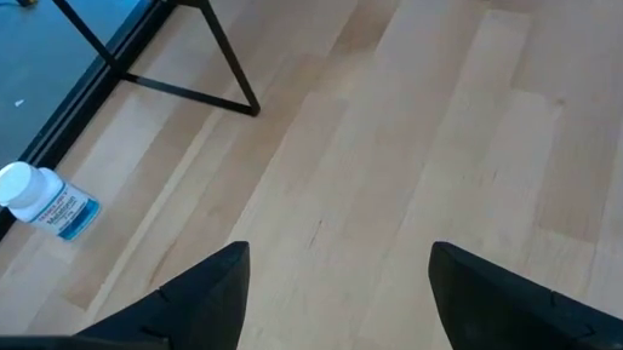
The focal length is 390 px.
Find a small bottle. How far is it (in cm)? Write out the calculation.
Location: (47, 204)
Opposite edges: (27, 222), (58, 176)
Size in the image = √((58 - 27)² + (222 - 176)²) = 55 px
Real size ≈ 4.9 cm
Distance from the camera = focal length × real size / size in the image = 390 × 4.9 / 55 = 34.7 cm
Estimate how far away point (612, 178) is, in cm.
31.6
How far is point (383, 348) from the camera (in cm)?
29.7
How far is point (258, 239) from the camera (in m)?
0.36
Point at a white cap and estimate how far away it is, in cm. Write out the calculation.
Location: (17, 181)
Opposite edges: (1, 205), (32, 166)
Size in the image = √((32 - 1)² + (205 - 166)²) = 50 px
Real size ≈ 4.1 cm
Distance from the camera = focal length × real size / size in the image = 390 × 4.1 / 50 = 32.0 cm
